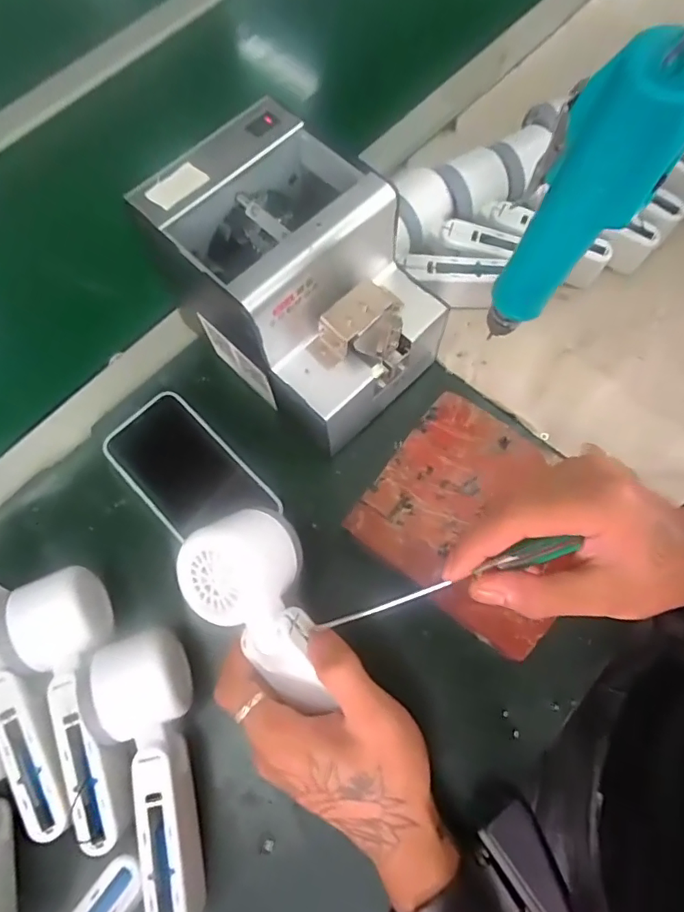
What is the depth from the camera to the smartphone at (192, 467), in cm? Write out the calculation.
Edges: (172, 392), (278, 513)
Actual size parallel to the image plane: about 12.5 cm
Size in the image = sqrt((278 - 172)^2 + (513 - 392)^2) = 161 px
Focal length: about 520 px
Depth = focal length * actual size / size in the image = 520 * 12.5 / 161 = 40.4 cm
